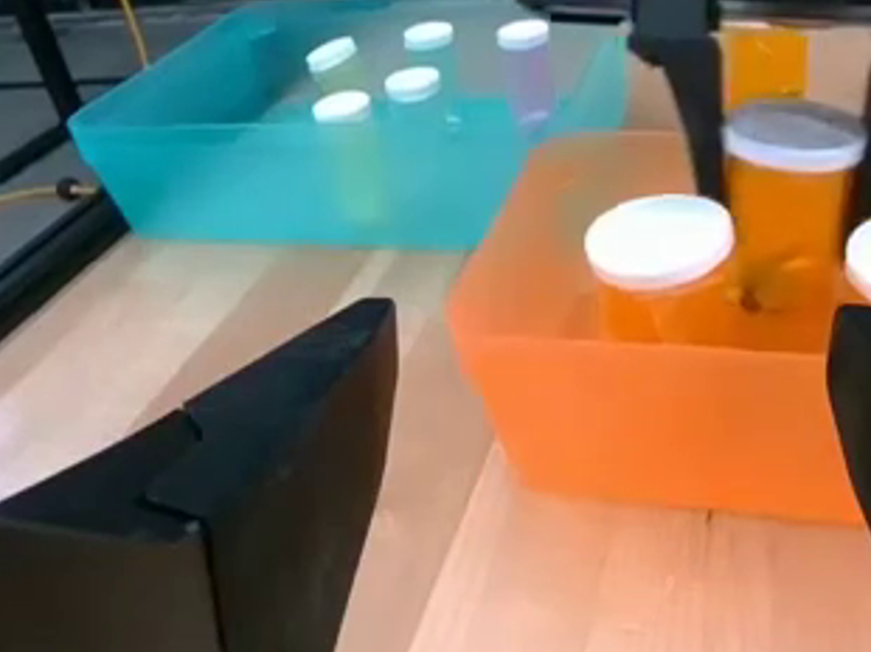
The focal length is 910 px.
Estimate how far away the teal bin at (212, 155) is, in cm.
45.9
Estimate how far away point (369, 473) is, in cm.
9.5
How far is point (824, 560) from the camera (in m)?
0.26
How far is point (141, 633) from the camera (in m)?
0.05
